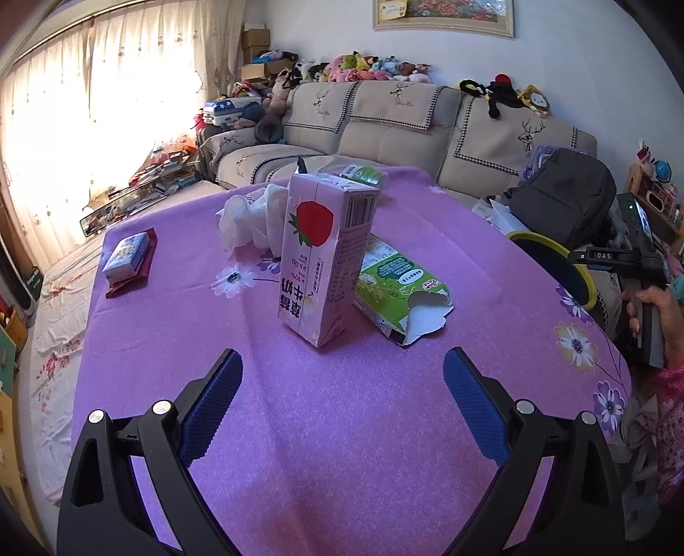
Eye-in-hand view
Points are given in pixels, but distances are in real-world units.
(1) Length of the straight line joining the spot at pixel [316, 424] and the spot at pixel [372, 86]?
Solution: about 181.3 centimeters
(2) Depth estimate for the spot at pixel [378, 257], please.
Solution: about 26.9 centimeters
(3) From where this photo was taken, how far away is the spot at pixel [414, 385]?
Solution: about 18.5 centimeters
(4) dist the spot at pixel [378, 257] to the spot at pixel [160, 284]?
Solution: about 26.0 centimeters
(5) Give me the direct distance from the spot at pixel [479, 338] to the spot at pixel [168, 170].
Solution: about 260.9 centimeters
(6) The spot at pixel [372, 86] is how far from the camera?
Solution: about 134.6 centimeters
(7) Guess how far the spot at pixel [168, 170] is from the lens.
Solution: about 188.0 centimeters
